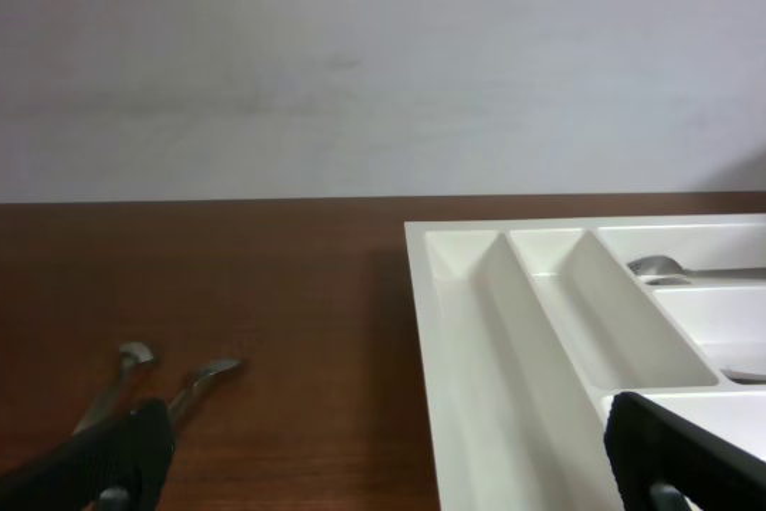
If the utensil at x=138, y=355 gets towed away from the middle of the image, which side goes first, left or right?
Left
Which half of the photo should I crop off to remove the part of the tray at x=551, y=334, right or left?
Right
